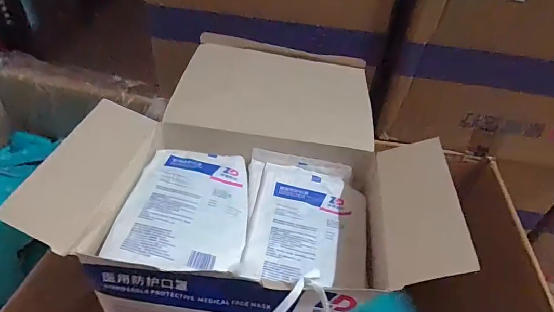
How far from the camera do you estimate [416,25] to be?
59.3 centimetres

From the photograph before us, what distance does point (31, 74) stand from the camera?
0.806 metres

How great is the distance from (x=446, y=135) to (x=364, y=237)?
0.359 m

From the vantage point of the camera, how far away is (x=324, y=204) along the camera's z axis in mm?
452

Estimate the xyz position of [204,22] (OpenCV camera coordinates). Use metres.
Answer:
(-0.138, -0.256, 0.727)

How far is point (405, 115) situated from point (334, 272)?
39.7 centimetres

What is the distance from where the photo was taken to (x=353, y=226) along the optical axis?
430 mm

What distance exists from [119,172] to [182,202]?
73mm

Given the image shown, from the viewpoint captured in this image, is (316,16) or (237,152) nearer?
(237,152)

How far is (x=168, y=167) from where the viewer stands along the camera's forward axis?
1.424 ft

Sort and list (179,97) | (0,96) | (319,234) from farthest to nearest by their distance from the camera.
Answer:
(0,96) > (179,97) > (319,234)

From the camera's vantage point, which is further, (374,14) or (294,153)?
(374,14)

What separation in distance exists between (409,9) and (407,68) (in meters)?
0.095

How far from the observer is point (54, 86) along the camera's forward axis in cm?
81.4

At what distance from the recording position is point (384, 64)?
65.8 centimetres

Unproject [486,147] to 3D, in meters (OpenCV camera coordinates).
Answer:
(0.387, -0.015, 0.705)

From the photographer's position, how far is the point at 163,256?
1.140 feet

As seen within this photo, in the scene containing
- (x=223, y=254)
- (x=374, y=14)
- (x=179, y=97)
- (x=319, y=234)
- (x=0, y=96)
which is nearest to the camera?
(x=223, y=254)

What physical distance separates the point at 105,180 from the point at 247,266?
6.64 inches

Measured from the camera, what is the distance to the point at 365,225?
1.442 ft

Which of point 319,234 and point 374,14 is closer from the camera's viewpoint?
point 319,234

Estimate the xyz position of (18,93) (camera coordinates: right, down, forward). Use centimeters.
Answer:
(-55.3, -13.3, 81.5)

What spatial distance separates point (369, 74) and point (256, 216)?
39.0 centimetres
